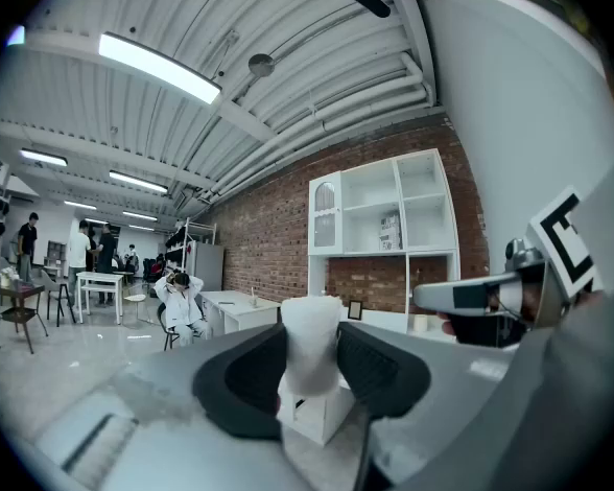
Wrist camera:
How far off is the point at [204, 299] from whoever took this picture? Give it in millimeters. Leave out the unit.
1760

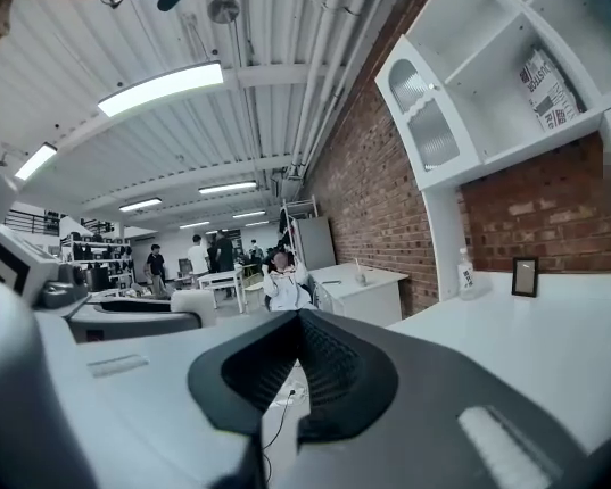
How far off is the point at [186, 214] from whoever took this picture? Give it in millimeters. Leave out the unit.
3886

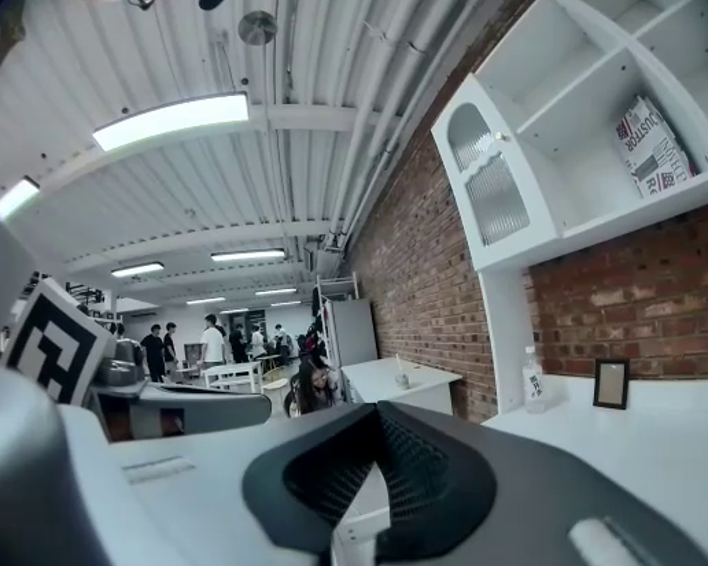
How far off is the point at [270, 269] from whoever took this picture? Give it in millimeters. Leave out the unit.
4028

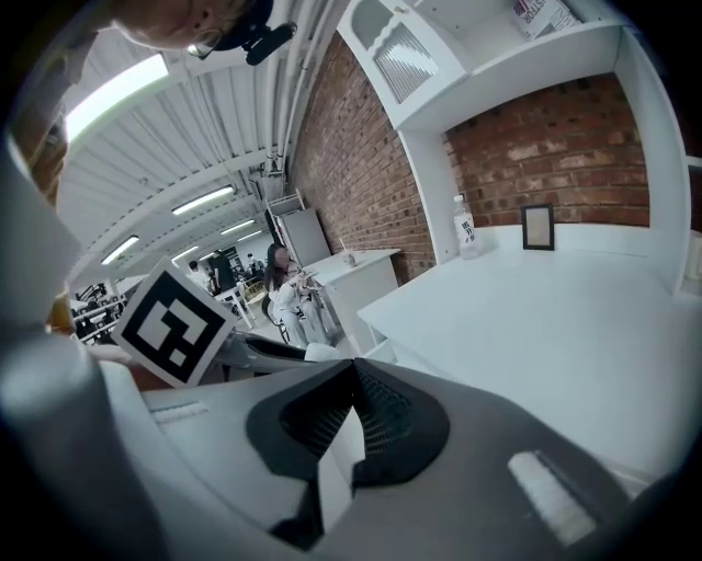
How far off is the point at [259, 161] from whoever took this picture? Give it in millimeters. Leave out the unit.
2208

